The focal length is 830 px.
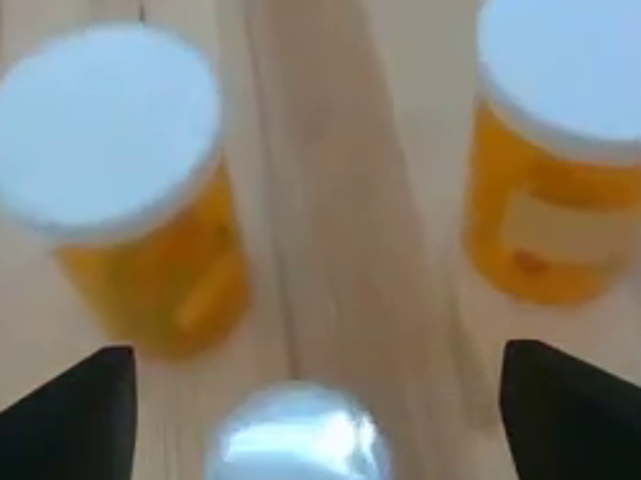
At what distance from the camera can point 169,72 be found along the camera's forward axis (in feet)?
0.480

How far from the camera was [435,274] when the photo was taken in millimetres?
197

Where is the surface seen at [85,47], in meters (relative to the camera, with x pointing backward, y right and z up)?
(-0.151, -0.044, 0.036)

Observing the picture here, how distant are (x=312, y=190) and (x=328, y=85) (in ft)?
0.113

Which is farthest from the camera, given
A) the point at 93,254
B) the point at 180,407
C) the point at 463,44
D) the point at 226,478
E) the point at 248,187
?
the point at 463,44

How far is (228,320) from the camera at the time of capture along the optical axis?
187 millimetres

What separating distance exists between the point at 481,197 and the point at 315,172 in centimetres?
5.3

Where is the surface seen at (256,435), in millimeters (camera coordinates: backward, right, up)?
(-119, -9, -28)

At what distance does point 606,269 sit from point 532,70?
0.056m

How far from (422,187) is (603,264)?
5.1 centimetres

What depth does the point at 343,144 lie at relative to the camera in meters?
0.218

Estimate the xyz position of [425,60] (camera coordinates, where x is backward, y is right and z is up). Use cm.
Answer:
(-23.1, 2.8, 5.0)

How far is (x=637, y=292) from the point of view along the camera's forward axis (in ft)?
0.632

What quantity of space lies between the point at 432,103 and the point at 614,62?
3.28 inches

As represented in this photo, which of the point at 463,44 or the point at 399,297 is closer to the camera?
the point at 399,297

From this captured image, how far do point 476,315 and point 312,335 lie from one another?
0.037 m

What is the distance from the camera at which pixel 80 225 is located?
13.3 centimetres

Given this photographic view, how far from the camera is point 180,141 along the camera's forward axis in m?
0.139

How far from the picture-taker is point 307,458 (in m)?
0.116

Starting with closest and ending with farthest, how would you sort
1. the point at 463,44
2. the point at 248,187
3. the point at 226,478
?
the point at 226,478 → the point at 248,187 → the point at 463,44

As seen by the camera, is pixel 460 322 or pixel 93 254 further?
pixel 460 322

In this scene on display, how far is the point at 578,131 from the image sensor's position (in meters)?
0.137
